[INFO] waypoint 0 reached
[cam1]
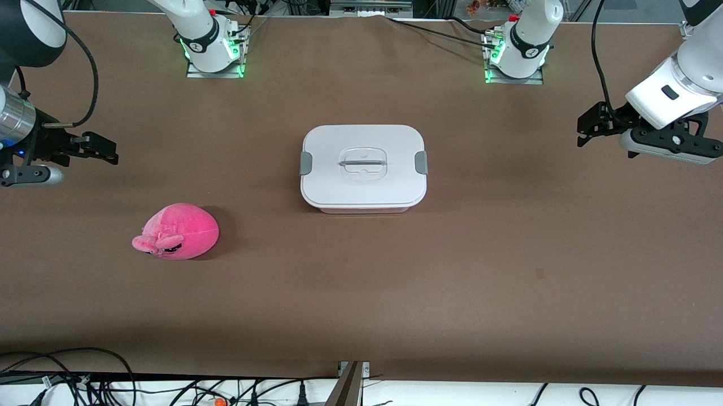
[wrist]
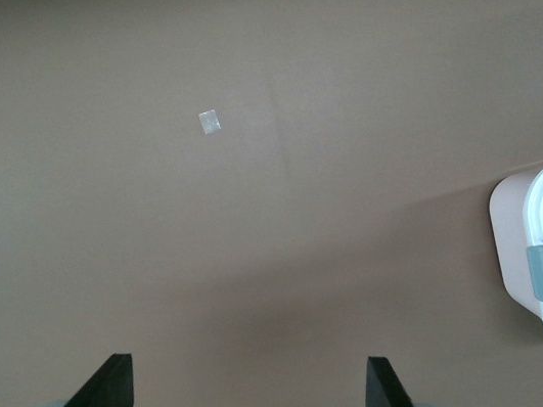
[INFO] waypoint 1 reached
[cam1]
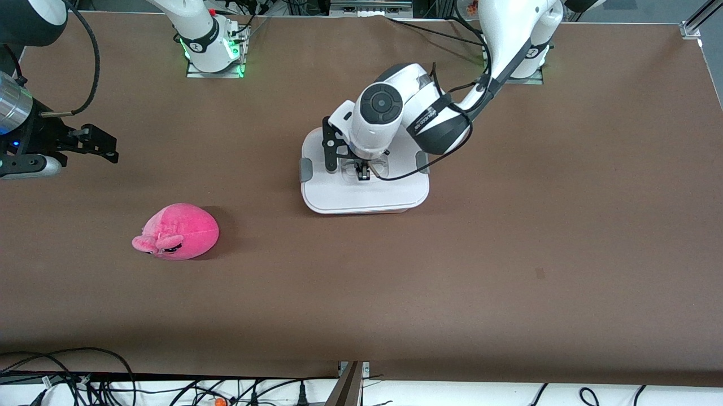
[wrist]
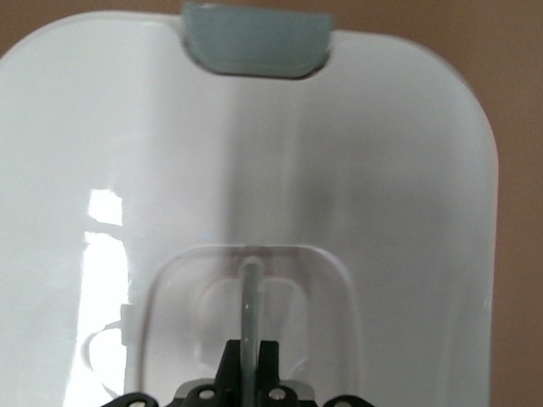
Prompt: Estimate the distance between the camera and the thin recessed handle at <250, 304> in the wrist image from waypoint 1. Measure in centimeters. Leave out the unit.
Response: 17.2

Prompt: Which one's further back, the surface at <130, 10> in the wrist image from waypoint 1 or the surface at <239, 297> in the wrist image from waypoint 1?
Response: surface at <130, 10> in the wrist image from waypoint 1

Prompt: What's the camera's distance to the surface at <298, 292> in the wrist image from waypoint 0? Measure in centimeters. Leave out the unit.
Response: 58.4

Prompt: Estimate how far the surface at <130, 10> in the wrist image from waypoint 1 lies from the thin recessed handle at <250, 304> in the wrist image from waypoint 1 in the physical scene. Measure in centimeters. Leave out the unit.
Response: 27.3

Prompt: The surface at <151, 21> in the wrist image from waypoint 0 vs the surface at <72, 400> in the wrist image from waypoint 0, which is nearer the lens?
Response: surface at <72, 400> in the wrist image from waypoint 0

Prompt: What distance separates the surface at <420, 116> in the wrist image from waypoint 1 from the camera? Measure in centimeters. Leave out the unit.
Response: 22.4

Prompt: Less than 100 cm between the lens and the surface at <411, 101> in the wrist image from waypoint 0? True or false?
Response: True.

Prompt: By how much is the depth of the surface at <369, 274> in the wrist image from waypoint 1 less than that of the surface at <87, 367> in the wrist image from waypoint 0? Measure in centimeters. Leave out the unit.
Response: 37.4

